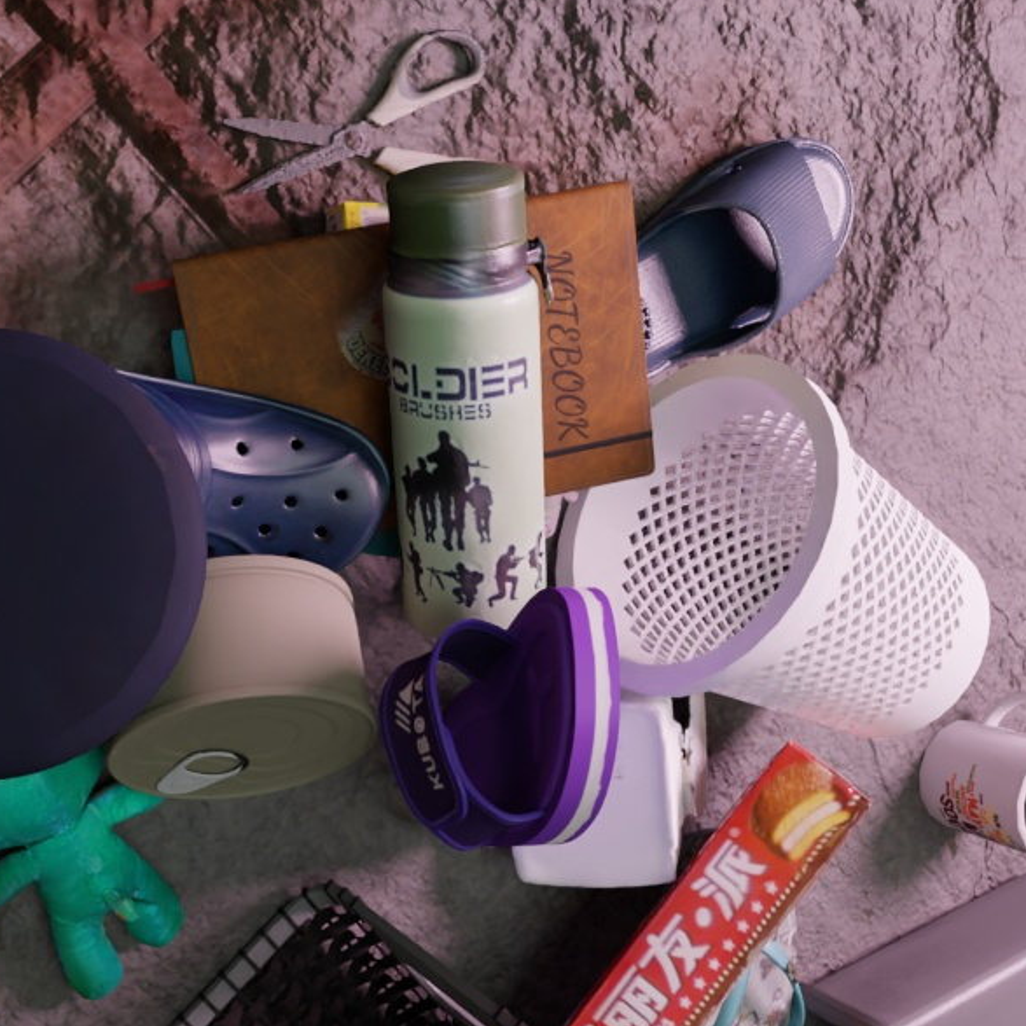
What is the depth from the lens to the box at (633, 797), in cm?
94.7
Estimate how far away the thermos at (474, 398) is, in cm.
79.1
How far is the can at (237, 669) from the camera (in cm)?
78.1
